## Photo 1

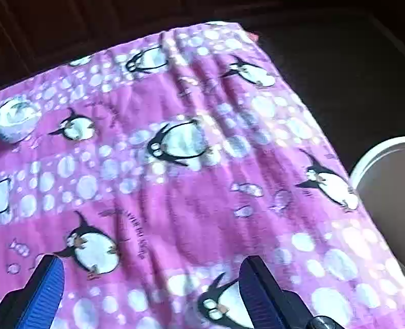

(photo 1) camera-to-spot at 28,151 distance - 29.5 centimetres.
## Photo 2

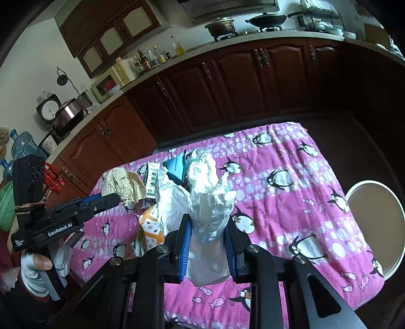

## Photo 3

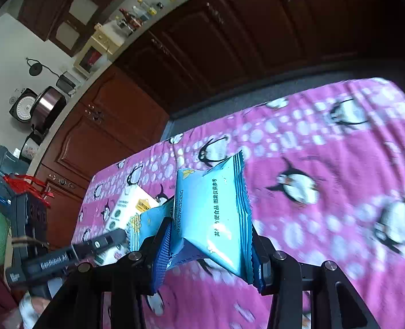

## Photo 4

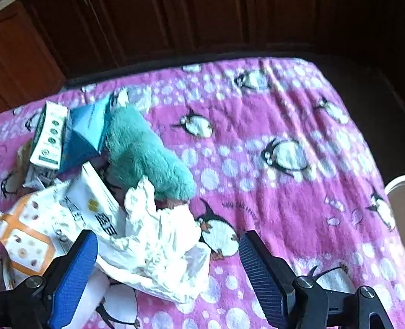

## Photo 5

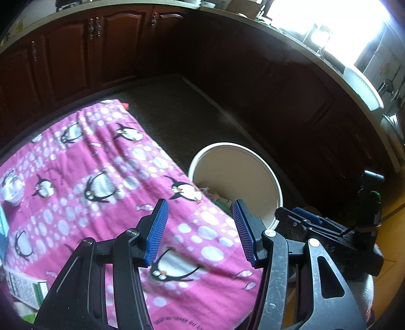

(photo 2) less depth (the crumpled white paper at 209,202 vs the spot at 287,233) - The crumpled white paper at 209,202.
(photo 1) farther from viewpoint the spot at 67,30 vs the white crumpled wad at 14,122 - The spot at 67,30.
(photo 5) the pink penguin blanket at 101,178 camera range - 20.0 centimetres.
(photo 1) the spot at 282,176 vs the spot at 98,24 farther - The spot at 98,24.
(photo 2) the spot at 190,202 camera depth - 11.1 centimetres.
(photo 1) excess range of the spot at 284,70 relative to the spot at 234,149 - 89.9 centimetres.
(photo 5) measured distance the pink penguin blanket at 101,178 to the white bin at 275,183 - 43.5 centimetres.
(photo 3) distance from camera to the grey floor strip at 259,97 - 103.1 centimetres.
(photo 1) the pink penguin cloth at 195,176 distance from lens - 24.5 centimetres.
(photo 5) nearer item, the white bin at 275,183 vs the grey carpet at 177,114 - The white bin.
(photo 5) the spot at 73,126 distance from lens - 22.6 centimetres.
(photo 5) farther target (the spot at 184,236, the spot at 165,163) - The spot at 165,163.
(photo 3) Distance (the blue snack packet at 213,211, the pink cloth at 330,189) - 12.1 centimetres.
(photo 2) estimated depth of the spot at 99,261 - 31.1 centimetres.
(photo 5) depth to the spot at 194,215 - 19.9 centimetres.
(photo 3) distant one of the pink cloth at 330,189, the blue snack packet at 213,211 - The pink cloth.
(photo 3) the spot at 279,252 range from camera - 7.5 centimetres.
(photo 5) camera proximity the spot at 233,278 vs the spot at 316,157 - The spot at 233,278.
